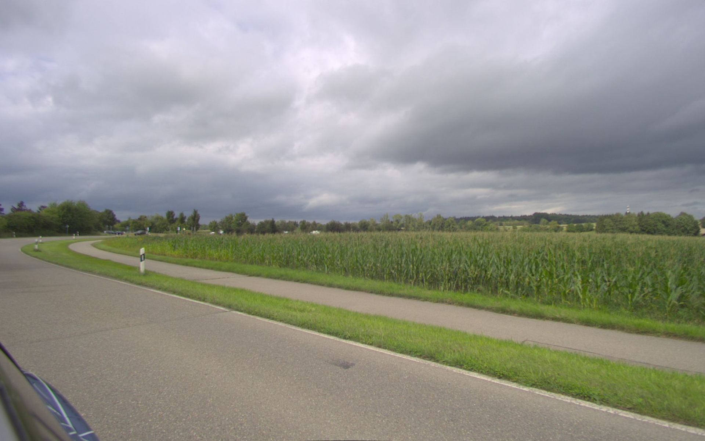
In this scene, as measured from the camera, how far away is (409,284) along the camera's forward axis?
1315 cm

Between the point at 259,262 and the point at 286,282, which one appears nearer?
the point at 286,282

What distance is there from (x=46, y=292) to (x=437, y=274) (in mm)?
11153

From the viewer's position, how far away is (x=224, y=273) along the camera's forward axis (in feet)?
59.0

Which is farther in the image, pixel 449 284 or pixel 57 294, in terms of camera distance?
pixel 449 284

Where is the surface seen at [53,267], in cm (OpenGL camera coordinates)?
(-1448, -230, -1804)

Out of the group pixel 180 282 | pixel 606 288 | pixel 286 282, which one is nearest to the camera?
pixel 606 288

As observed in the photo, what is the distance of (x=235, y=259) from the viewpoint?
23.4 metres

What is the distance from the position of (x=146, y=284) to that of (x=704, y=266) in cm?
2213

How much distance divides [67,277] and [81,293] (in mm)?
5290

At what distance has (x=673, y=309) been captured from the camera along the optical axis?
28.6ft

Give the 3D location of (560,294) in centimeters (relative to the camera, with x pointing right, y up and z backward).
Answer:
(579, -199, -996)

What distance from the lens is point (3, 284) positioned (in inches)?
441

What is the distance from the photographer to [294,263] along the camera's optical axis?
1962cm

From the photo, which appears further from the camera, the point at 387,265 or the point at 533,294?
the point at 387,265

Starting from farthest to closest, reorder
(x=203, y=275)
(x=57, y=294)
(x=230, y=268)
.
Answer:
(x=230, y=268)
(x=203, y=275)
(x=57, y=294)

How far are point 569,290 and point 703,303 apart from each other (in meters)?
2.93

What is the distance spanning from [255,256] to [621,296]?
15.6 metres

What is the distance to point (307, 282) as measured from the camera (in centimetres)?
1412

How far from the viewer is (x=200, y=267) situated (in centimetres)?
2014

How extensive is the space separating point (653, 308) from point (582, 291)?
189 centimetres

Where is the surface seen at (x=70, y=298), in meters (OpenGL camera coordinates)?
(-6.37, -1.78, -8.45)

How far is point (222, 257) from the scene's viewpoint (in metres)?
21.6
